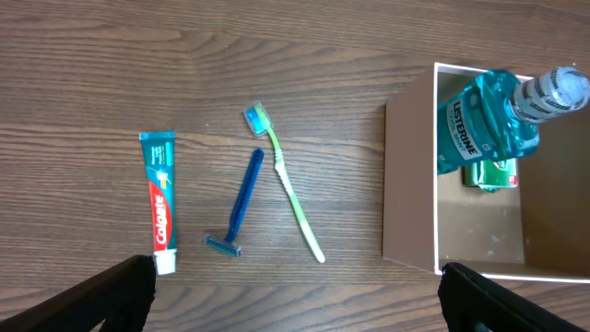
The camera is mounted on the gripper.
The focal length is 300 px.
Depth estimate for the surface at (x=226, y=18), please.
35.7 centimetres

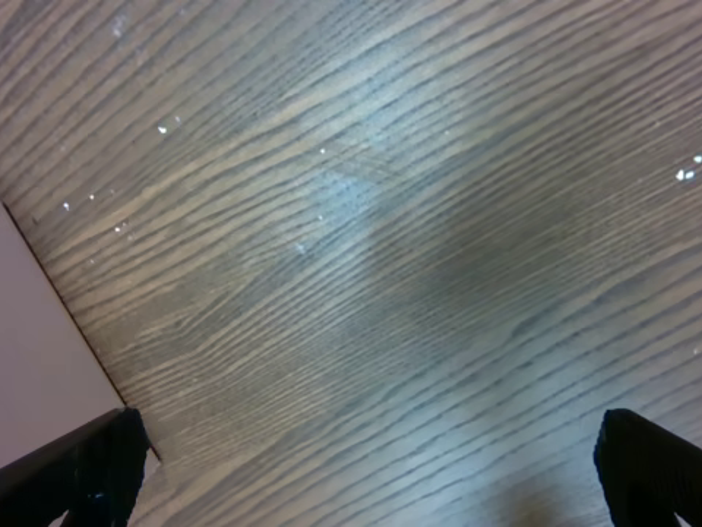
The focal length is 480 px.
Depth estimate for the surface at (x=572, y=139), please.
23.0 centimetres

